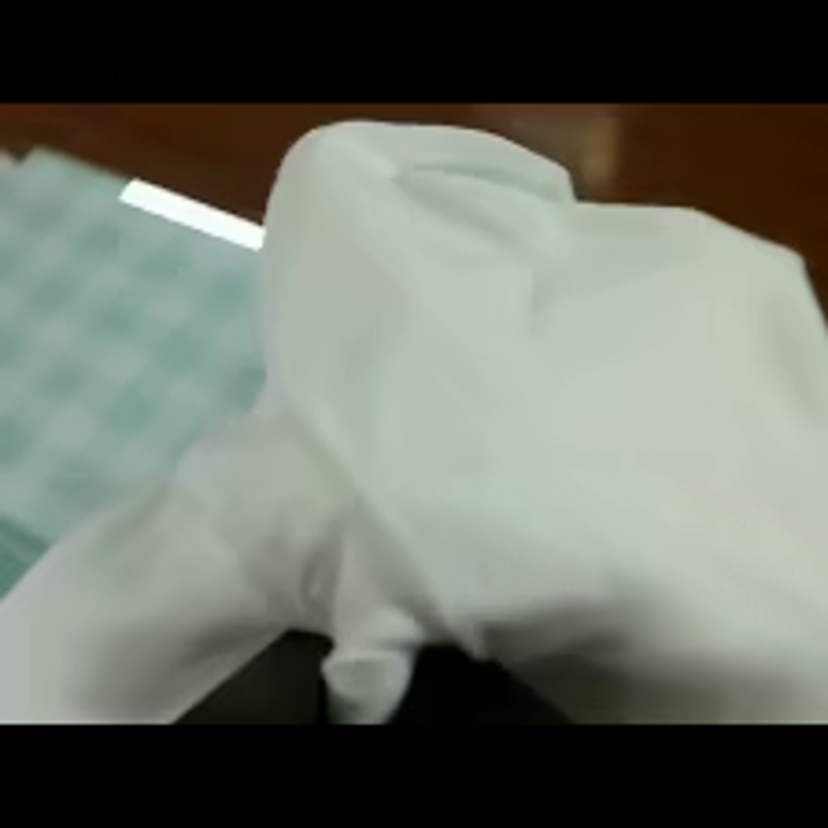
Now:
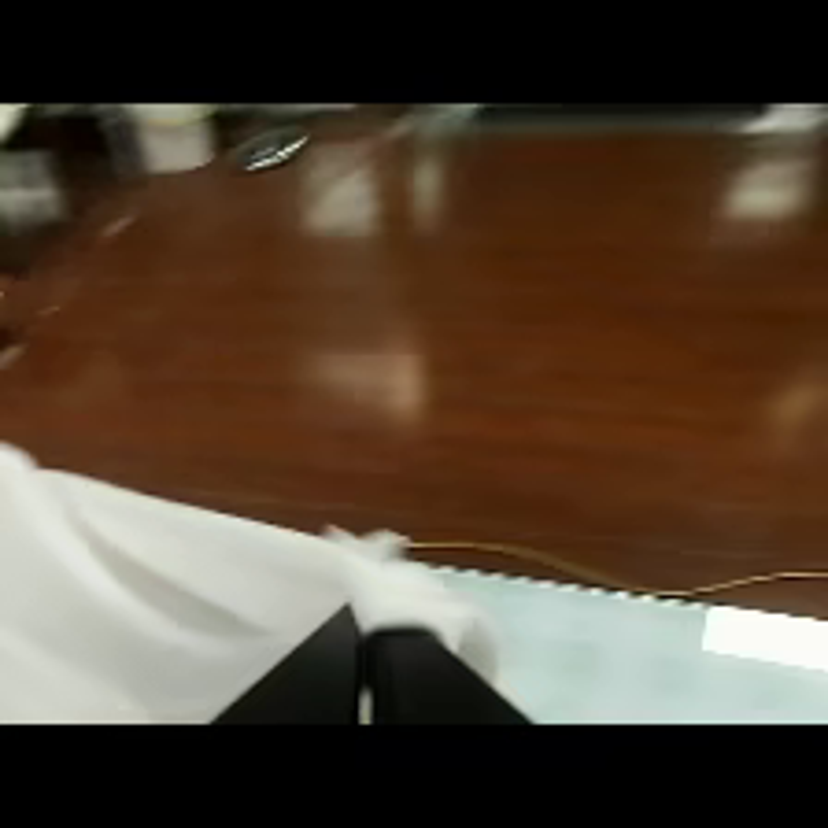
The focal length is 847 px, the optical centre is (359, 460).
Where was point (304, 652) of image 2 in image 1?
on the gripper
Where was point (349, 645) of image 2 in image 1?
on the gripper
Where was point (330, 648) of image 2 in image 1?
on the gripper
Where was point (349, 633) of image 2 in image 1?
on the gripper
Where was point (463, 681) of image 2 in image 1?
on the gripper
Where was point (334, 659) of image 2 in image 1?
on the gripper
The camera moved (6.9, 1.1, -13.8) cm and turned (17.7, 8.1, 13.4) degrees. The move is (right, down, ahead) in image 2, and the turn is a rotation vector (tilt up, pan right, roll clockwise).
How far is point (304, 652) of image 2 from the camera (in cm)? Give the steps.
Same point in image 1: it moves with the camera, so can't triangulate
Depth by eye ~ 16.1 cm
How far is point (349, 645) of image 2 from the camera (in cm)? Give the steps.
Same point in image 1: it moves with the camera, so can't triangulate
Depth by eye ~ 16.5 cm
